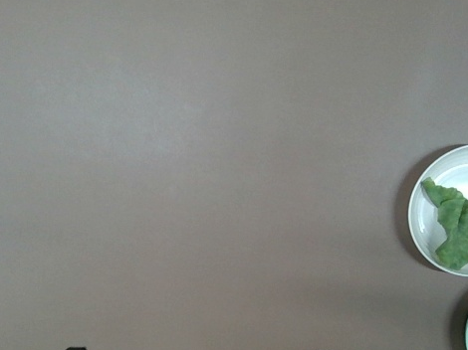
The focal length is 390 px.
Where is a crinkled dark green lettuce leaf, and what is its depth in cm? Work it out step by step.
Pixel: (463, 219)
Endpoints: (452, 188), (466, 263)
Size in pixels = √((466 - 452)² + (263 - 188)²) = 76 px
Actual size ≈ 11.5 cm
Depth = focal length · actual size / size in pixels = 390 · 11.5 / 76 = 59.0 cm
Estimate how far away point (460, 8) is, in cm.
55.1
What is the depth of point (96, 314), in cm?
65.5
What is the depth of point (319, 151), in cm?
59.3
